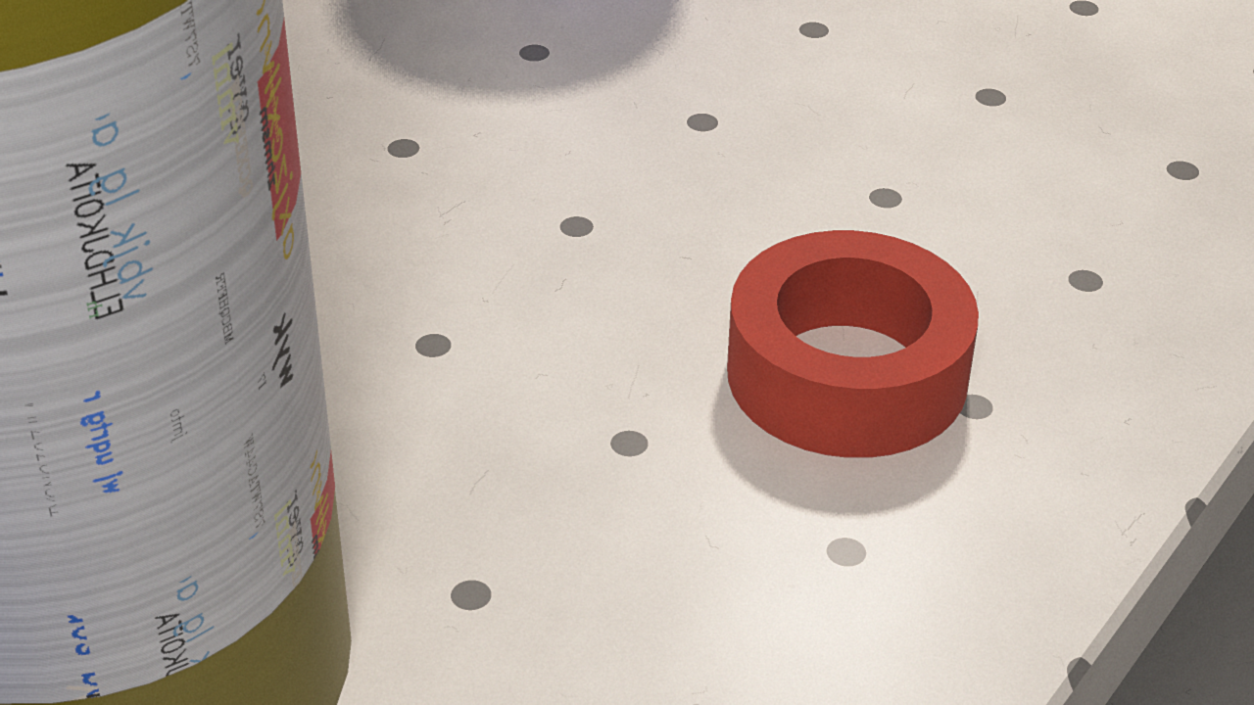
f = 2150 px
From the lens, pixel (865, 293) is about 18.1 in away.
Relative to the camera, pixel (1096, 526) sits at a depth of 16.6 in.
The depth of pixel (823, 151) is 20.3 in.
